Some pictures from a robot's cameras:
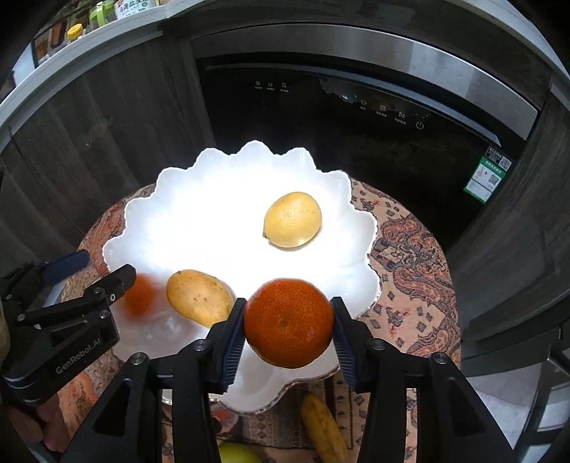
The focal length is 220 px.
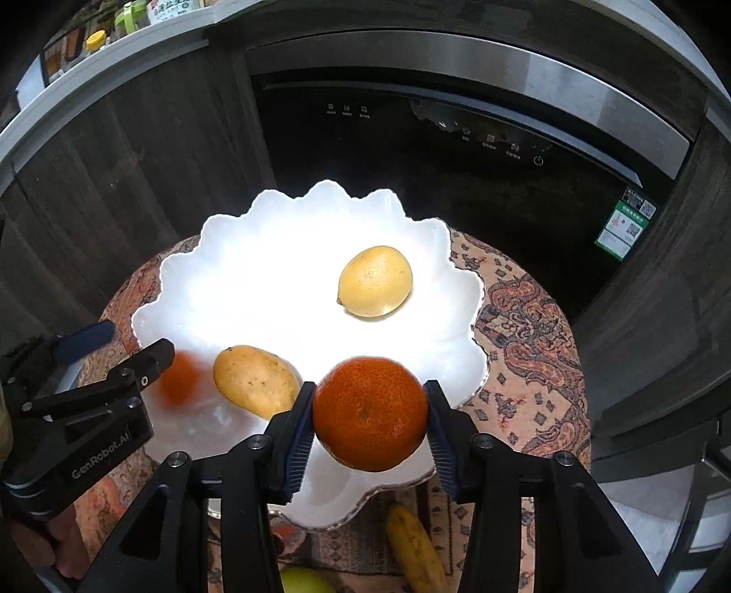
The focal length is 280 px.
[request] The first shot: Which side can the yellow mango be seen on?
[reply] Left
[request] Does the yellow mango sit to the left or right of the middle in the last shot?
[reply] Left
